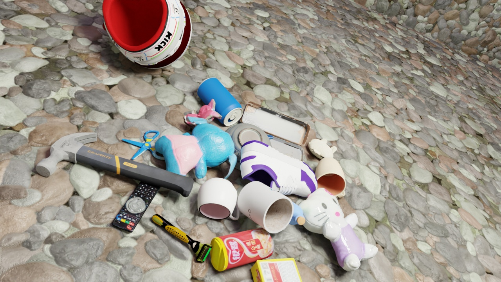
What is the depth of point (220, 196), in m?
0.79
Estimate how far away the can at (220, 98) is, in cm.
107.7
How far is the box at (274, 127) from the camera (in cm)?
108.7
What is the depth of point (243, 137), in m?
0.95
